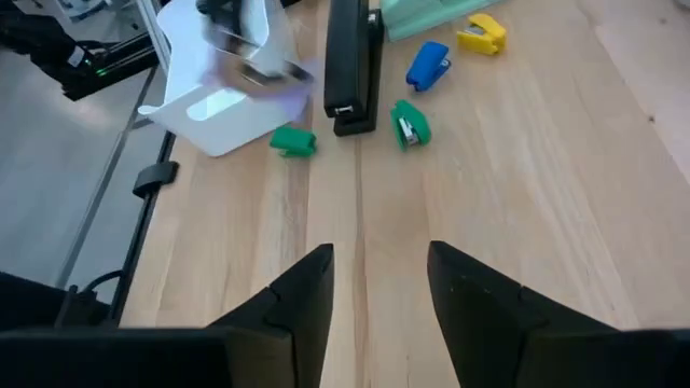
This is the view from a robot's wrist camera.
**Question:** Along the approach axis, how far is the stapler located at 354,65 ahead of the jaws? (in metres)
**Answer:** 0.205 m.

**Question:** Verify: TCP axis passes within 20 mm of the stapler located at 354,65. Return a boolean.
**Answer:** False

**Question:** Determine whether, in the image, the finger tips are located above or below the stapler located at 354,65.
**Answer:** Below.

